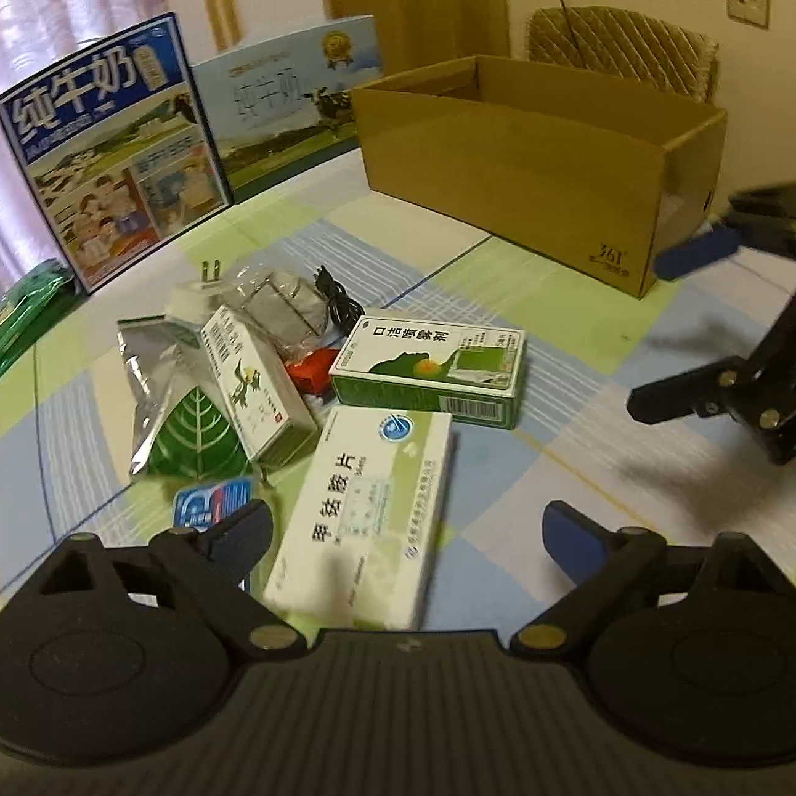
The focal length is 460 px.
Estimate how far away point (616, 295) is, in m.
0.339
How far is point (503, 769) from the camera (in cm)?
3.7
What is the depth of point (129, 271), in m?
0.475
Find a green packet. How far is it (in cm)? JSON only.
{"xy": [184, 432], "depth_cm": 25.2}
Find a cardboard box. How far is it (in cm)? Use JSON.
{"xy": [595, 170], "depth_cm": 28.4}
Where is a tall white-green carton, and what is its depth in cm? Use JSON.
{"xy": [427, 365], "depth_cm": 27.3}
